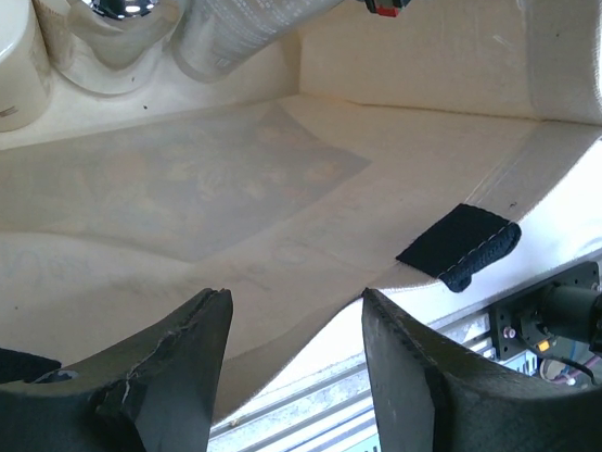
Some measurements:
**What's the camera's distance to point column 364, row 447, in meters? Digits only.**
0.42

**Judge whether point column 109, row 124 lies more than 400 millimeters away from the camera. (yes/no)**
no

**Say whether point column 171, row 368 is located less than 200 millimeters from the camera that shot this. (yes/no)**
yes

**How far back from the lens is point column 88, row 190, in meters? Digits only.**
0.25

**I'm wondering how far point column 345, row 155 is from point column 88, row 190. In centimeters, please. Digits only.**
16

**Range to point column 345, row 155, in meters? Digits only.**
0.26

